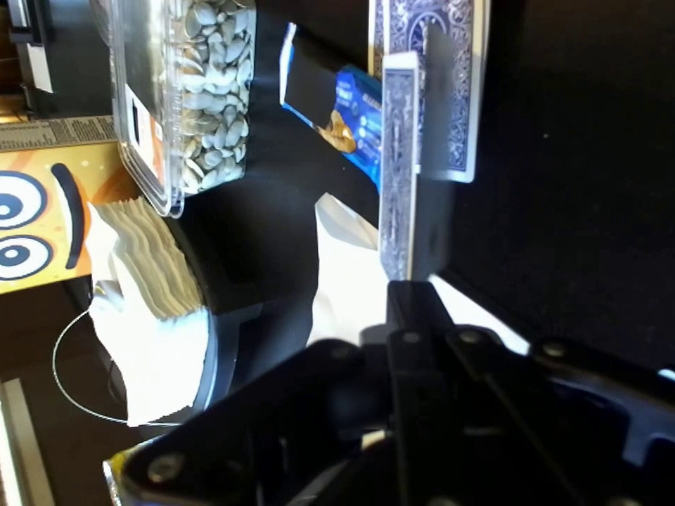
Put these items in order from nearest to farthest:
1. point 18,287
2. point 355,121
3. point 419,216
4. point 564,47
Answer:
point 419,216
point 564,47
point 355,121
point 18,287

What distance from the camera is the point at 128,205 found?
21.54 inches

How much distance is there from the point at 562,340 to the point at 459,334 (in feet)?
0.077

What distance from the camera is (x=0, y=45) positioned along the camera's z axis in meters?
4.696

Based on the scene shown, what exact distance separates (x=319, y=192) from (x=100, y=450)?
1917 millimetres

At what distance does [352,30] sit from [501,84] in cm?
10.8

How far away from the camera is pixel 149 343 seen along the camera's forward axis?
0.471m

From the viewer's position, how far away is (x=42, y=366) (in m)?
2.201

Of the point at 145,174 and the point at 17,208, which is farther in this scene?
the point at 17,208

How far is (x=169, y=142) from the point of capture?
14.67 inches

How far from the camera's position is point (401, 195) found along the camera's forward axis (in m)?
0.174

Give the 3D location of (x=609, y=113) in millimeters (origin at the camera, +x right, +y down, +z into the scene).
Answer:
(100, -51, 193)

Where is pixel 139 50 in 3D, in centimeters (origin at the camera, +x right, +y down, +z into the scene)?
(-15.2, -15.5, 39.2)

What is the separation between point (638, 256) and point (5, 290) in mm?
642

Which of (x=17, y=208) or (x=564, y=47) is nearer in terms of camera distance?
(x=564, y=47)

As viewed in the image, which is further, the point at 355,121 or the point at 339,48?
the point at 339,48

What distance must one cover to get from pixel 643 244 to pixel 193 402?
0.509 m

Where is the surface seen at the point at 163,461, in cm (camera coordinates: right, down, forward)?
(-2.9, 3.5, 8.6)

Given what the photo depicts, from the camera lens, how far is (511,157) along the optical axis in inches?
9.06

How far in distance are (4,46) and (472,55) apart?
18.953ft

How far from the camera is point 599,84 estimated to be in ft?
0.636

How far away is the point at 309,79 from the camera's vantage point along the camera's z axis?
315 mm

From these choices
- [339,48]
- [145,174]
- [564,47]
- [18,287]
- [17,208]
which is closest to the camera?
[564,47]
